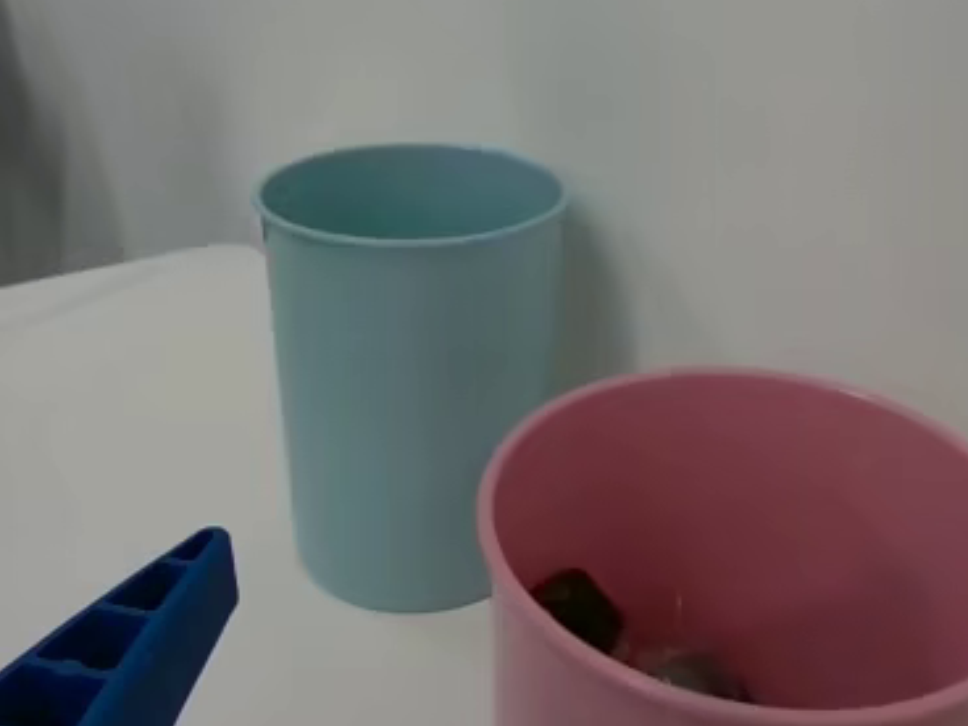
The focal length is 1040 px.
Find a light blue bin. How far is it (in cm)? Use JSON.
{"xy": [406, 319], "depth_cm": 49.5}
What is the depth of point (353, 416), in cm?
52.0
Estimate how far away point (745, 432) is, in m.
0.382
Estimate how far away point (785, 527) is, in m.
0.392
